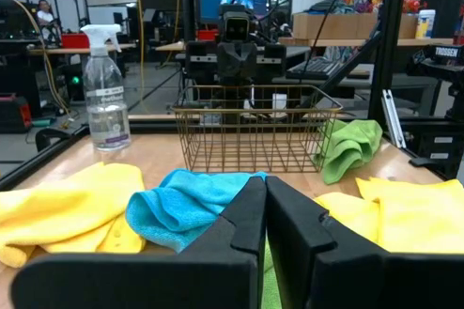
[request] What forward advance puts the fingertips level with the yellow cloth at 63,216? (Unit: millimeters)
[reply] ~229 mm
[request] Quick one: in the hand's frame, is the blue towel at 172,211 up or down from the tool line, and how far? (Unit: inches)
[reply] Down 5.6 in
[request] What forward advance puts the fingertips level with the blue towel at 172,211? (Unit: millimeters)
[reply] ~211 mm
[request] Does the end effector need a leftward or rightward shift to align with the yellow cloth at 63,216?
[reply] Left
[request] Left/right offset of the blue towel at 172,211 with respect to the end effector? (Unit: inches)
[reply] Left 3.4 in
